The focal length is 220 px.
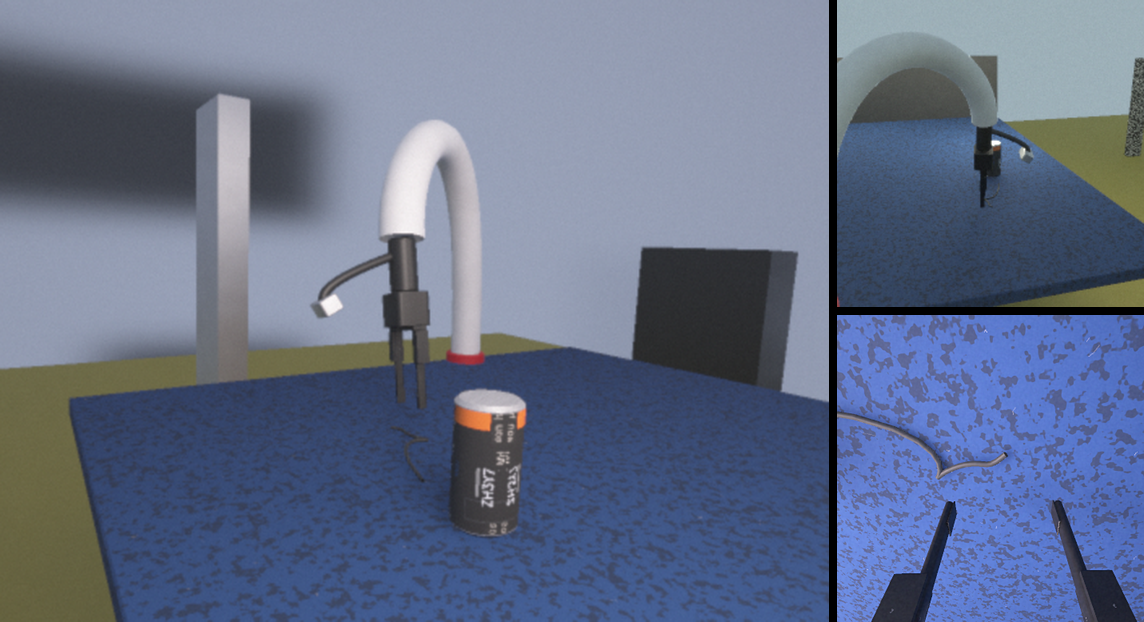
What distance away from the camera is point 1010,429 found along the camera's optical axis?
171 mm

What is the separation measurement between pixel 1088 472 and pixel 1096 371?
2.99 inches

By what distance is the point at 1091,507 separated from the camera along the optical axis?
19.1cm

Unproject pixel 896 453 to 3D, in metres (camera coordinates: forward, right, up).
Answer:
(0.208, -0.084, 0.013)

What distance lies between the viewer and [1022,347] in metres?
0.141

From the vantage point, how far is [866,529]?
278 mm

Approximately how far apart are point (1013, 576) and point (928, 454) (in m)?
0.176

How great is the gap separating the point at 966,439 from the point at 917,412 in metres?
0.044

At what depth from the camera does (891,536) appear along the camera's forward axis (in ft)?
0.900

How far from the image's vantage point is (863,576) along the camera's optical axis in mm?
341

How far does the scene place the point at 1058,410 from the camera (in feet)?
0.508

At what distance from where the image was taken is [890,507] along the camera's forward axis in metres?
0.248

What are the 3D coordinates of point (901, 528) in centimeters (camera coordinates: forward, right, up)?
(26.2, -10.0, -6.8)

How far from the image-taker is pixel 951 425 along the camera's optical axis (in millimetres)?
181

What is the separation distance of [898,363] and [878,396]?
3.4 centimetres

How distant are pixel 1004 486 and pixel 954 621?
0.285 meters

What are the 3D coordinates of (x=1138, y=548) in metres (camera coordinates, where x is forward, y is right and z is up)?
(0.203, 0.143, -0.078)
